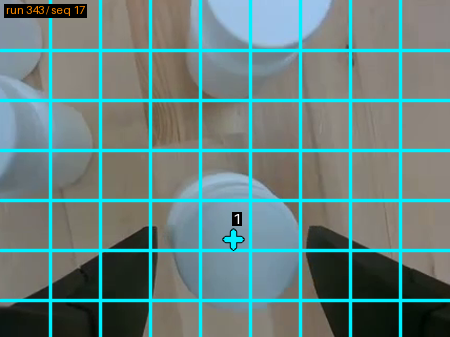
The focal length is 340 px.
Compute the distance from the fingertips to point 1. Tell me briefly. Around 1.6 cm, I'd say.
